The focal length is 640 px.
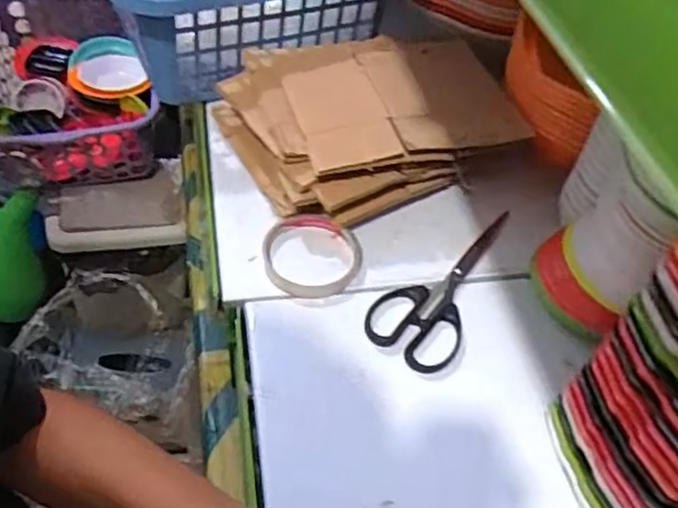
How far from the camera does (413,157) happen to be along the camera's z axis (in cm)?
54.9

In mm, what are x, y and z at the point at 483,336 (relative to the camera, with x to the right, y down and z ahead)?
(115, 67, 517)

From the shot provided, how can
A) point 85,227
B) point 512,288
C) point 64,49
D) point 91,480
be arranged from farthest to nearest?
point 64,49
point 85,227
point 512,288
point 91,480

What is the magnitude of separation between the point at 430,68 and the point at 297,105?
0.149 meters

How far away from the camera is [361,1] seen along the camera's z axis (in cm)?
64.8

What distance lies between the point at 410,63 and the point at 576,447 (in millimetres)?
377

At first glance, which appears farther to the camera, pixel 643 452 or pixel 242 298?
pixel 242 298

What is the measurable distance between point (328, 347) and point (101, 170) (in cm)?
70.9

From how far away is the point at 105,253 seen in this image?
1.051 metres

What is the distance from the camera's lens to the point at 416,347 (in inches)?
19.58

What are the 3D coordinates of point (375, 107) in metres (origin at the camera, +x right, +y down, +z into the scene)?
(0.032, -0.128, 0.559)

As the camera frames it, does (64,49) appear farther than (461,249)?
Yes

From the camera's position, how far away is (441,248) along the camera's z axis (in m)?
0.571

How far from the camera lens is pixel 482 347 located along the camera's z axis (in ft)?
1.673

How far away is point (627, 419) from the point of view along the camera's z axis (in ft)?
1.209

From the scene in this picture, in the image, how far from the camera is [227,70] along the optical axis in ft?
2.131

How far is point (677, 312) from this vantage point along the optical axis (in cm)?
32.3

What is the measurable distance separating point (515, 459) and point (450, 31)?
45.1cm

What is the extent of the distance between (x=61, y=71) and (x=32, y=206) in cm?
28.2

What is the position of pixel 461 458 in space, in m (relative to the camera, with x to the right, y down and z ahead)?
(0.084, 0.142, 0.446)

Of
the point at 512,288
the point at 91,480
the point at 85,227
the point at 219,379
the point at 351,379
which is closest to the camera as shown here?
the point at 91,480

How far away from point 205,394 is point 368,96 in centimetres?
31.8

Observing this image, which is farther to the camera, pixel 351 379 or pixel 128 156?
pixel 128 156
